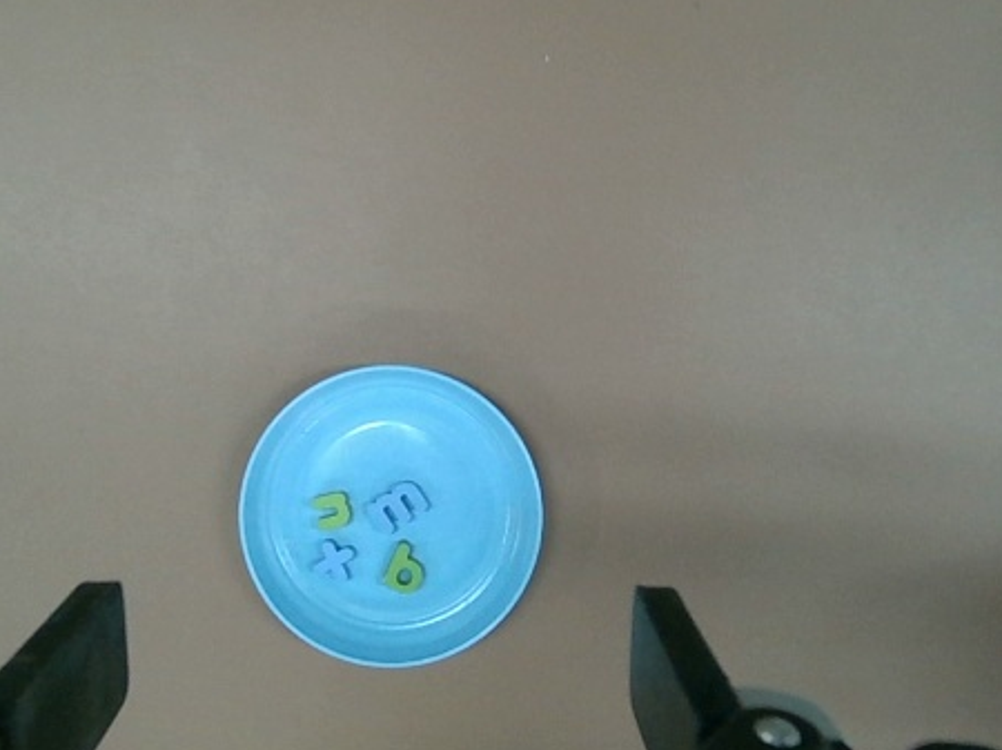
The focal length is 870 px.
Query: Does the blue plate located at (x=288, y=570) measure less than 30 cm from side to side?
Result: Yes.
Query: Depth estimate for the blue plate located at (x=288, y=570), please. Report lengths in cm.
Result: 58.4
